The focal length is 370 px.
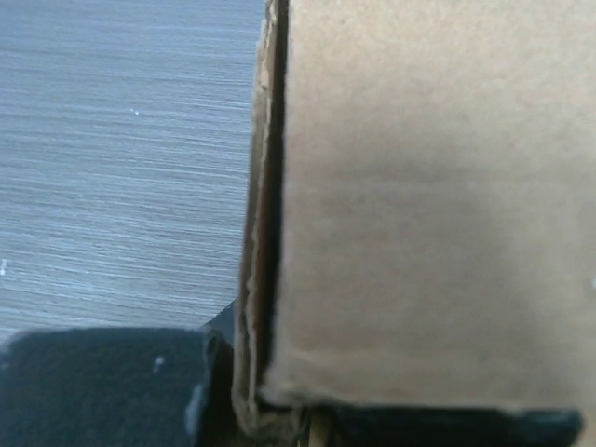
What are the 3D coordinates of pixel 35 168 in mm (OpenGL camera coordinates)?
(-193, 42, -265)

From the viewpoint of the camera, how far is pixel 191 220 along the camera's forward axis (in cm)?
24.2

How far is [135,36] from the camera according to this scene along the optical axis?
0.34 meters

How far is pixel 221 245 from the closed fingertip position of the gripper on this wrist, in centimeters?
9.6

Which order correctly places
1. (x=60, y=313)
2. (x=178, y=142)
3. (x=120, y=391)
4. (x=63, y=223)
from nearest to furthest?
1. (x=120, y=391)
2. (x=60, y=313)
3. (x=63, y=223)
4. (x=178, y=142)

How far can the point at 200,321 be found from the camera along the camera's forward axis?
209mm

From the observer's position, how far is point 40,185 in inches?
10.14

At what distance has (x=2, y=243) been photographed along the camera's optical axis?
23.5 cm

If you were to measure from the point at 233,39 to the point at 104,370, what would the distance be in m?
0.36

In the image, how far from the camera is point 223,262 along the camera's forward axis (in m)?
0.23

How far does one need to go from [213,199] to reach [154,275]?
63 mm

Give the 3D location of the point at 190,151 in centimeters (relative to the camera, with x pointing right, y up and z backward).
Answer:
(-8.1, 5.5, -27.1)

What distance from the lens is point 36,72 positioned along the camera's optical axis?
317 mm

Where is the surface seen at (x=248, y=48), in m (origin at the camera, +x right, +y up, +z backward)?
(-0.046, 0.160, -0.330)

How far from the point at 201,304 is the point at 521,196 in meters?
0.20

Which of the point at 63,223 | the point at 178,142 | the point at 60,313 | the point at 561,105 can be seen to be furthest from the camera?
the point at 178,142

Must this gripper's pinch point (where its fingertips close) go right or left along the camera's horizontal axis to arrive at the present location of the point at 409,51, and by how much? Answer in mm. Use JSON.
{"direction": "right", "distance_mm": 20}

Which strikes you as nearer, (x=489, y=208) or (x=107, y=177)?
(x=489, y=208)

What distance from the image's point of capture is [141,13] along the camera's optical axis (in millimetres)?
359

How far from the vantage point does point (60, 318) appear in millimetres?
211

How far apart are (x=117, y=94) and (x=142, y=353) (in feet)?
1.07

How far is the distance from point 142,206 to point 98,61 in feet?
0.56

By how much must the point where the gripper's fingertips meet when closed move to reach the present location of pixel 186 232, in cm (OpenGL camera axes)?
(-7.0, 1.4, -8.9)

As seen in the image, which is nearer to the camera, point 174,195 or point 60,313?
point 60,313

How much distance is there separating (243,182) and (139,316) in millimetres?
109

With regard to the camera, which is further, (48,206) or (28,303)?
(48,206)

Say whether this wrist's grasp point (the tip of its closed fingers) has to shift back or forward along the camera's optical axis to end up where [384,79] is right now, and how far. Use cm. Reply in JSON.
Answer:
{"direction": "back", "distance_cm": 9.7}
